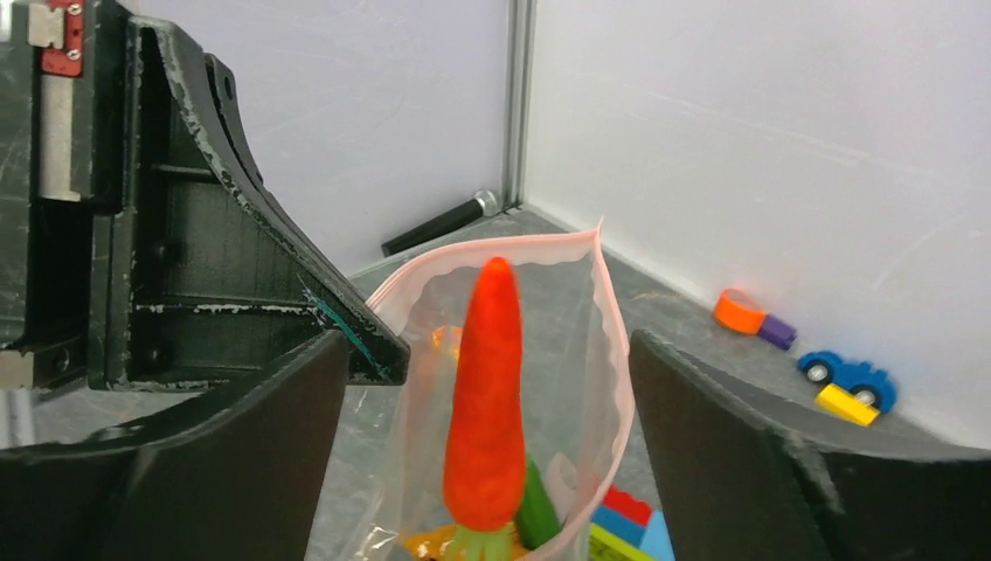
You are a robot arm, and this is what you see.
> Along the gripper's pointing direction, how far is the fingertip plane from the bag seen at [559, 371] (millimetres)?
Roughly 203 mm
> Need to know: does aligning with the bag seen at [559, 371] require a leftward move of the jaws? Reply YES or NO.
NO
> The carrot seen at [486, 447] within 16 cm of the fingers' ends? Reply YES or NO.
YES
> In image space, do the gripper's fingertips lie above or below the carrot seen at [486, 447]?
Above
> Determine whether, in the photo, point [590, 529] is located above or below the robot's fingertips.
Below
